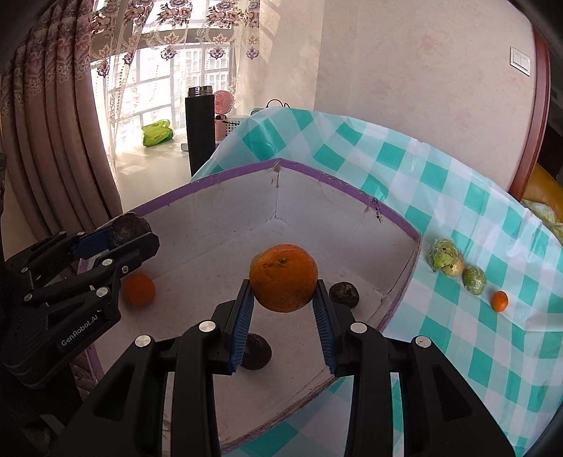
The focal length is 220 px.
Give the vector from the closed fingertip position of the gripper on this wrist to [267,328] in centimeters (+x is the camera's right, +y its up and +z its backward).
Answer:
(-2.0, -7.7, -11.3)

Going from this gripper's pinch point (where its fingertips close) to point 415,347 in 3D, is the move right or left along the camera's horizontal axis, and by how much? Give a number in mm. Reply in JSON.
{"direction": "right", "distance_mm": 48}

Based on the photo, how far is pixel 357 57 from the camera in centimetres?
67.6

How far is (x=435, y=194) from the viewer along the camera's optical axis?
37.5cm

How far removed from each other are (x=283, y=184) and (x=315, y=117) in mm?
179

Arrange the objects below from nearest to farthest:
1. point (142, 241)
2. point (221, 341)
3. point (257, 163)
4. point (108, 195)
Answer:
point (221, 341) → point (142, 241) → point (257, 163) → point (108, 195)

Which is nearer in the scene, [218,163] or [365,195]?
[365,195]

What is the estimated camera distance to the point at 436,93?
525mm

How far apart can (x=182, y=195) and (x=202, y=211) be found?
42 mm

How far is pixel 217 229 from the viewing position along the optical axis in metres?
0.328

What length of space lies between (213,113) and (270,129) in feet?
0.565

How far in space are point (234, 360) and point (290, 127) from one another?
1.201ft

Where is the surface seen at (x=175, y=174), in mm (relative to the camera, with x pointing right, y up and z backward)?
(-277, 152, -496)

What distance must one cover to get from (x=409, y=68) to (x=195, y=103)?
793 millimetres

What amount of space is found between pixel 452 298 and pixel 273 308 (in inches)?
13.60

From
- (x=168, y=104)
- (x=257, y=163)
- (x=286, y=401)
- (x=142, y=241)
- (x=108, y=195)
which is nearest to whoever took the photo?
(x=142, y=241)

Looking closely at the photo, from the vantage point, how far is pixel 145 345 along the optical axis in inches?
2.43

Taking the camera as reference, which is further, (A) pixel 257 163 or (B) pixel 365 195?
(A) pixel 257 163

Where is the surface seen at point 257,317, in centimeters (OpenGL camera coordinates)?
(-3.1, -10.4, -25.2)

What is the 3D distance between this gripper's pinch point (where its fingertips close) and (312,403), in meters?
0.152

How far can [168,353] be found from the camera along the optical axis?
0.217ft

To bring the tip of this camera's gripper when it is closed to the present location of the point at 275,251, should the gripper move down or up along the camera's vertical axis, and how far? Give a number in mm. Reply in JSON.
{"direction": "up", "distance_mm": 27}

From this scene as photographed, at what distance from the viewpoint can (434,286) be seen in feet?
0.972

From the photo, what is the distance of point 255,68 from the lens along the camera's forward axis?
0.823 metres

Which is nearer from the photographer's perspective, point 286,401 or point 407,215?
point 286,401

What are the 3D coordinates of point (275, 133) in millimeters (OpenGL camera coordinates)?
(-12, 165, -332)

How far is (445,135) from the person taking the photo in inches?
22.95
